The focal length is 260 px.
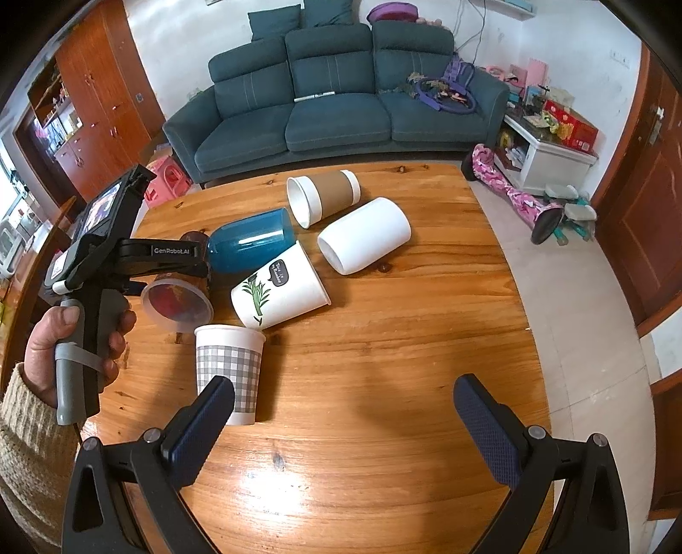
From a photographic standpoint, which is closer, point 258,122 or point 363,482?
point 363,482

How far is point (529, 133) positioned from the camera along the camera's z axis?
35.98 inches

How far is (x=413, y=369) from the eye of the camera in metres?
0.237

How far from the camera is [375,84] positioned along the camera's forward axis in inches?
51.30

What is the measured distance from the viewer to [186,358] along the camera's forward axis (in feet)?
0.859

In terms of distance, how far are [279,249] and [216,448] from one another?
220 millimetres

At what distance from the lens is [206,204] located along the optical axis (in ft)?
1.323

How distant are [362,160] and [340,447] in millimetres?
1490

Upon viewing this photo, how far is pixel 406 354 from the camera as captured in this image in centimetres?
24.5

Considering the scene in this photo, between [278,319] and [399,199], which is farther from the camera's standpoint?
[399,199]

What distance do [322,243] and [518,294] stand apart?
237mm

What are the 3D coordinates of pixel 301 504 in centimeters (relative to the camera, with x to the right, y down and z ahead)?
(-3.9, 18.2, 18.2)

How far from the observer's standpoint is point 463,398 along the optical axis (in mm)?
99

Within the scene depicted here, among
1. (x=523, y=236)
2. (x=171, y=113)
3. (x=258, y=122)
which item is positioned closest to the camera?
(x=523, y=236)

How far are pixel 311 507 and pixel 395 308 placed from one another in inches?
8.45

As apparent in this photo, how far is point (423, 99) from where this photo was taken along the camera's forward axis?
42.26 inches

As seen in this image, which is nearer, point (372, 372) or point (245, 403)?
point (245, 403)

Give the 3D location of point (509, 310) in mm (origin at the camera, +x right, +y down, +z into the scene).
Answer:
(185, 10, 256)

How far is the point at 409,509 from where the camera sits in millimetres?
172

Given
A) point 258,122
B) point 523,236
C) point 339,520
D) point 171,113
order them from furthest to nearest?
point 171,113, point 258,122, point 523,236, point 339,520

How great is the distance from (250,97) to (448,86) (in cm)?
129.5

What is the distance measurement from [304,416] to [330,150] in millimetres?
1377

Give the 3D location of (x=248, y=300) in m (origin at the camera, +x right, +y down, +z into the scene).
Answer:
(-0.089, -0.001, 0.231)
